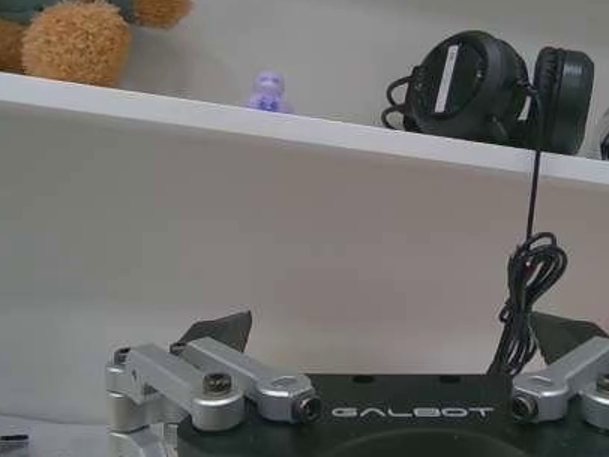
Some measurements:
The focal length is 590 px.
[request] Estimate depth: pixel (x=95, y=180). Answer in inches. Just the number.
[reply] 24.7
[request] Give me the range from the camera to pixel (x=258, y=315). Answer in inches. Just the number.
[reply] 26.1
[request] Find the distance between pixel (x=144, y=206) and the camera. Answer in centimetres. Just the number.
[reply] 63.7
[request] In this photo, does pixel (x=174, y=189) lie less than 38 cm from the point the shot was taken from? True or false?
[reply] false
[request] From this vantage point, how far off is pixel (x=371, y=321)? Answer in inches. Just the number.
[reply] 26.8
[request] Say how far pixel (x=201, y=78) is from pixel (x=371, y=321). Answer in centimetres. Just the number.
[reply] 33.0
